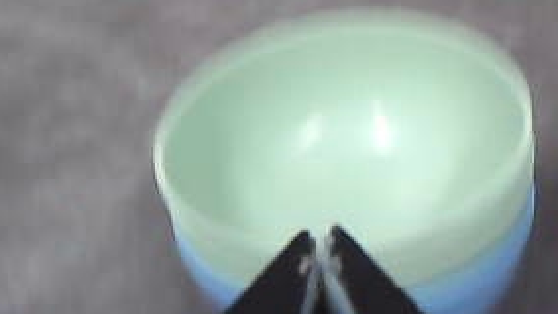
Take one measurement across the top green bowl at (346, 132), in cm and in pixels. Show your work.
True size: about 13.1 cm
Edge pixels: (154, 147), (533, 147)
Size in the image = 533 - 154 = 379 px
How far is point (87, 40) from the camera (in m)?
0.604
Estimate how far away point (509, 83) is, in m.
0.312
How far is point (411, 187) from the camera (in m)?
0.383
